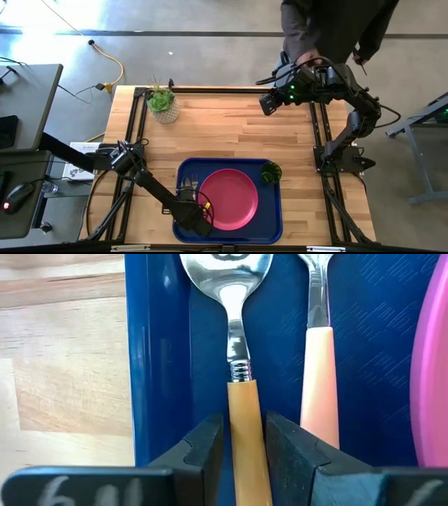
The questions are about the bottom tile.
Relative to the end effector, the fork seen at x=319, y=359 falls on the right.
With respect to the gripper tips, the lateral displacement of the orange handle seen at x=244, y=437 is 0.2 cm to the left.
The sideways and vertical offset from the gripper's axis to the spoon seen at x=235, y=337 is 0.6 cm to the left and 4.0 cm up.
Aiming the end effector at the fork seen at x=319, y=359 requires, in the camera image, a move up.
